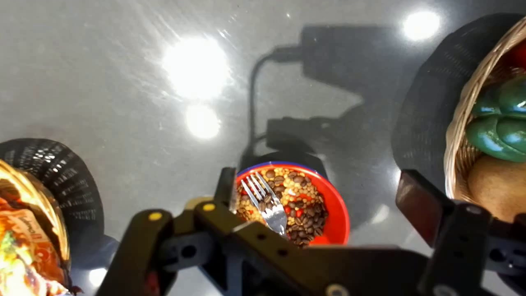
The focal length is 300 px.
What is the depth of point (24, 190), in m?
0.29
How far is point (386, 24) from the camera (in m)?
0.30
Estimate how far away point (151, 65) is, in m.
0.31
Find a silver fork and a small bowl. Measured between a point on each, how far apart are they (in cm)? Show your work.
Silver fork: pixel (264, 198), depth ≈ 34.6 cm
Small bowl: pixel (337, 229), depth ≈ 31.9 cm
Difference in the image plane ≈ 8.2 cm
Depth difference = 34.6 - 31.9 = 2.7 cm
Total distance = √(difference in the image plane² + depth difference²) = √(8.2² + 2.7²) = 8.6 cm
